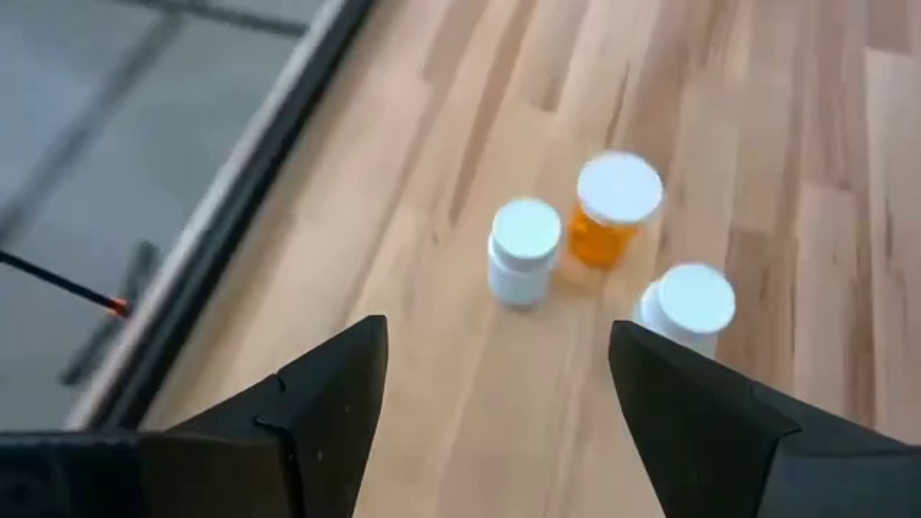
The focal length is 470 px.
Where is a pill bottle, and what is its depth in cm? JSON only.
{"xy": [619, 189], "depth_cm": 25.3}
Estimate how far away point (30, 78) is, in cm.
153.6
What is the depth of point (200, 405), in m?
0.282
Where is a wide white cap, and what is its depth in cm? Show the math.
Position in the image: (695, 295)
Edge pixels: (658, 301), (734, 301)
Apparent size = 734 - 658 = 76 px
Real size ≈ 3.6 cm
Distance = focal length · real size / apparent size = 470 · 3.6 / 76 = 22.3 cm
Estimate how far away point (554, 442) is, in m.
0.263
